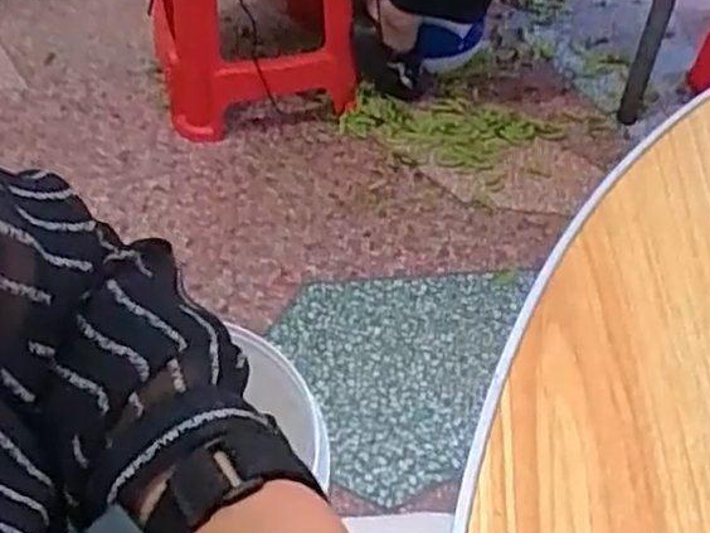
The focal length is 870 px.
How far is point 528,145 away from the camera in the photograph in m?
1.777

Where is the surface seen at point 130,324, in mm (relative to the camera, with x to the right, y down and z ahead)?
(-84, 22, 326)

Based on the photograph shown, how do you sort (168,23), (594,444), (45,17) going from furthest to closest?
(45,17), (168,23), (594,444)

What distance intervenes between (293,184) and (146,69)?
1.608 ft

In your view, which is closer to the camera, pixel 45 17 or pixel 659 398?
pixel 659 398

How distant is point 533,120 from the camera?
72.21 inches

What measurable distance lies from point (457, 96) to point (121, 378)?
1.653 metres

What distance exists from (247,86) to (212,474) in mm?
1499

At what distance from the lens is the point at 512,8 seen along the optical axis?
2.199m

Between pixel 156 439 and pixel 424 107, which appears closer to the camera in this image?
pixel 156 439

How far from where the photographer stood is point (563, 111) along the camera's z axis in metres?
1.883

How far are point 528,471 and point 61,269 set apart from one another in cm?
20.4

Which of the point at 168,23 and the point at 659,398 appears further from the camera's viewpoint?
the point at 168,23

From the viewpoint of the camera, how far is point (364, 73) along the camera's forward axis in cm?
177.9

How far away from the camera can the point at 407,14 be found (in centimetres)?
174.4

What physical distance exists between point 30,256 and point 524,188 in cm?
144.2

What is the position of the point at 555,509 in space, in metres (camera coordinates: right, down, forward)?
(0.081, 0.098, 0.351)

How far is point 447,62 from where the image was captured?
6.607ft

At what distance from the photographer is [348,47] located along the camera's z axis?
5.721ft

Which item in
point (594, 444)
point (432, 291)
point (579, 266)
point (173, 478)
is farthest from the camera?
point (432, 291)

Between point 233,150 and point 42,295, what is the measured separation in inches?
58.36

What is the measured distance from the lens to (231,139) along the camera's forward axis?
1.788 meters

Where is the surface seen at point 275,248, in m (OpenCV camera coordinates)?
(-0.144, -0.032, 1.562)
